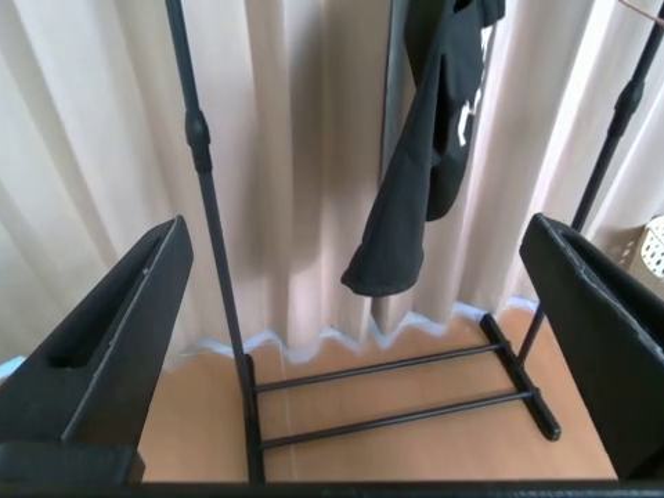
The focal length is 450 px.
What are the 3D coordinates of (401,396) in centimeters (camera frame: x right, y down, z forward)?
(19.5, 41.2, 126.5)

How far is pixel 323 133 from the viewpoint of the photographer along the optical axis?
986 mm

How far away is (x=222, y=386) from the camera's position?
1.29m

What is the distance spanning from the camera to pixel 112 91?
0.83 m

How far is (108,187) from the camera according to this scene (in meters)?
0.94

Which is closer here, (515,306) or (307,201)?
(307,201)

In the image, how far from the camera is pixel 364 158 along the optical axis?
3.309ft

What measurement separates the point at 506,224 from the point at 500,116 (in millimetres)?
311

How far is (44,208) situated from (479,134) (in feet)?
3.20

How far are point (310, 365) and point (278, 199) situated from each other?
561 millimetres

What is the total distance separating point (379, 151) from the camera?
0.99m

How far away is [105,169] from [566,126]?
99.7cm

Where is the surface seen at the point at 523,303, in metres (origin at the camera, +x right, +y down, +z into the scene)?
(0.637, 0.182, 1.511)

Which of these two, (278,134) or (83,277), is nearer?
(278,134)

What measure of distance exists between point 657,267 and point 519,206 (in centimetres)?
44.4

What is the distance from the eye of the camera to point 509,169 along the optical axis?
1.13 m

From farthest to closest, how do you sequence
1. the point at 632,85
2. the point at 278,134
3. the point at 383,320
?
1. the point at 383,320
2. the point at 278,134
3. the point at 632,85

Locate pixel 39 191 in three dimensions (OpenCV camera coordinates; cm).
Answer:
(-62.2, -12.2, 94.9)

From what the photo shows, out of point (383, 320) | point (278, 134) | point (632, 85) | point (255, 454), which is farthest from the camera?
point (383, 320)

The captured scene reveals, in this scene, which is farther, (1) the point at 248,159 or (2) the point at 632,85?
(1) the point at 248,159

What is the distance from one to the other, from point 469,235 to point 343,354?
51.3 cm

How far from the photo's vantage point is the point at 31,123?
86.3 centimetres

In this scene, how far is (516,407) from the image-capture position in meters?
1.23
